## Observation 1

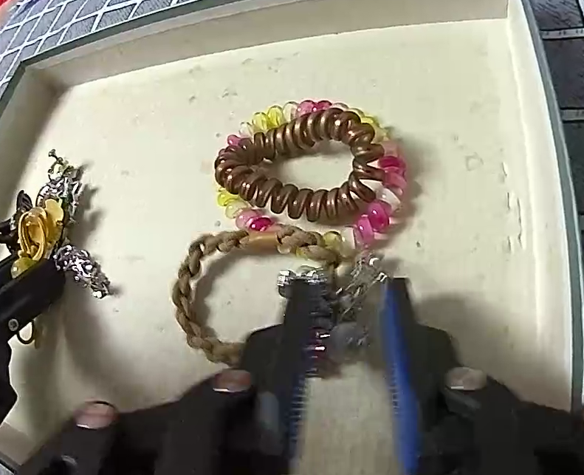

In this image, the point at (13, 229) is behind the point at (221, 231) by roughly three centimetres.
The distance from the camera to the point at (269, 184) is fifteen centimetres.
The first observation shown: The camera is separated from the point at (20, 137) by twenty-five centimetres.
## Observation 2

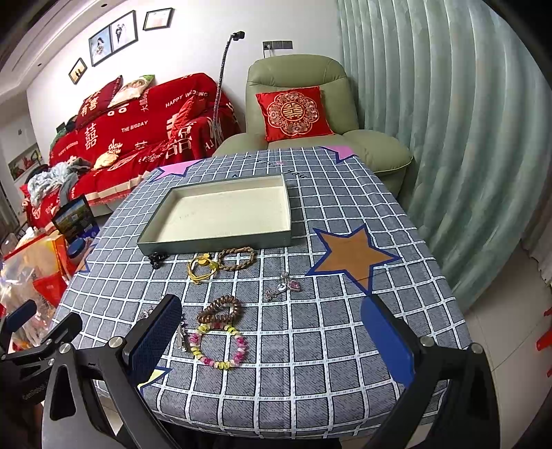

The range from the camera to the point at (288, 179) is fifty-three centimetres.
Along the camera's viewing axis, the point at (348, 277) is thirty centimetres out.
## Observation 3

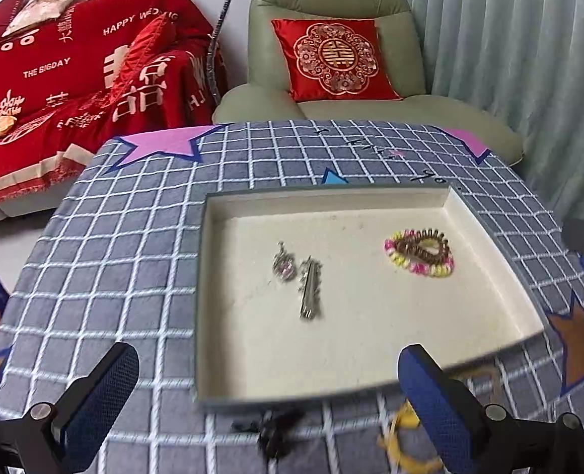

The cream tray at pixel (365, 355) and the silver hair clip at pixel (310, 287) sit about seven centimetres from each other.
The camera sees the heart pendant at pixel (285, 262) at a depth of twenty-eight centimetres.
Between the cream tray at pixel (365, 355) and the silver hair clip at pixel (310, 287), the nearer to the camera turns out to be the cream tray.
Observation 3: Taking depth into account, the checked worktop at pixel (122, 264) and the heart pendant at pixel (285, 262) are sixteen centimetres apart.
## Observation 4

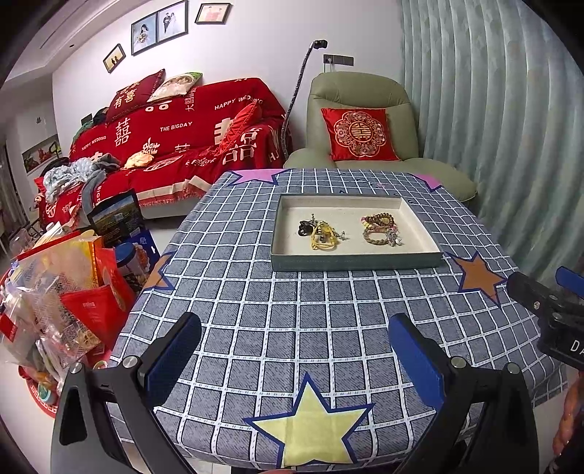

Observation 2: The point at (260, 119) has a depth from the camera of one hundred twenty-one centimetres.
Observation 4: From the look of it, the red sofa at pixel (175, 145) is one hundred fifty centimetres from the camera.
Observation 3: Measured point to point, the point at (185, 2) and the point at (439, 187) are one hundred fifty-three centimetres apart.
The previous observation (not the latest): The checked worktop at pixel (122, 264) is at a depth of twenty-seven centimetres.
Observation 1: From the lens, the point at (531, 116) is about thirteen centimetres away.
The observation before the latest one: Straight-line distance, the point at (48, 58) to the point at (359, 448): one hundred eighty-seven centimetres.
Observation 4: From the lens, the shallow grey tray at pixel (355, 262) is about thirty-three centimetres away.
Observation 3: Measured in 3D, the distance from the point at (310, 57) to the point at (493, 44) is seventy-two centimetres.
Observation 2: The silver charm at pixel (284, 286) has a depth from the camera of twenty-nine centimetres.
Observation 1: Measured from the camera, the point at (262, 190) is fifteen centimetres away.
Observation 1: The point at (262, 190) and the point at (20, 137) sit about twenty centimetres from each other.
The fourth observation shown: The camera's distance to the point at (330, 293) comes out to thirty-one centimetres.
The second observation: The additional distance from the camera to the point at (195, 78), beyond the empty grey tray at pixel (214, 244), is ninety-eight centimetres.
